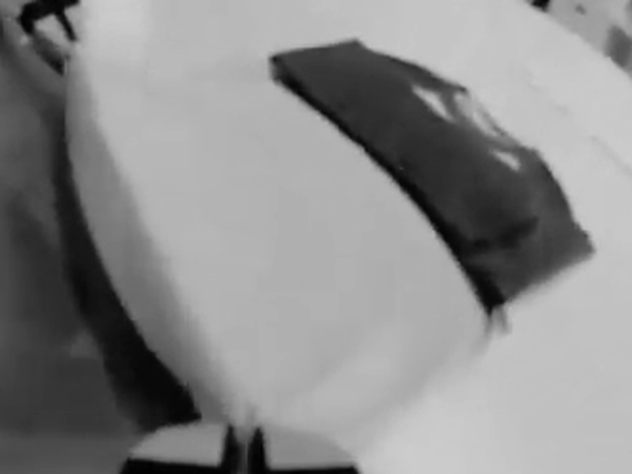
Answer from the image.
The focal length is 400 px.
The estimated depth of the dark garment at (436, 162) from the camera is 32 cm.
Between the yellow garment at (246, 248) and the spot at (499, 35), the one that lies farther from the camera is the spot at (499, 35).
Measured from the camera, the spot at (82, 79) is 22 cm away.
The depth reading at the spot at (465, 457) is 19 cm.
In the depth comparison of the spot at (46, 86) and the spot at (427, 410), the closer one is the spot at (427, 410).
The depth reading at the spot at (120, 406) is 17 cm.
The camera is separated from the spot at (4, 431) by 14 cm.
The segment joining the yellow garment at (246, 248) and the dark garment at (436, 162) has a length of 21 cm.
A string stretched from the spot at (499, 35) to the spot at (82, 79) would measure 71 cm.
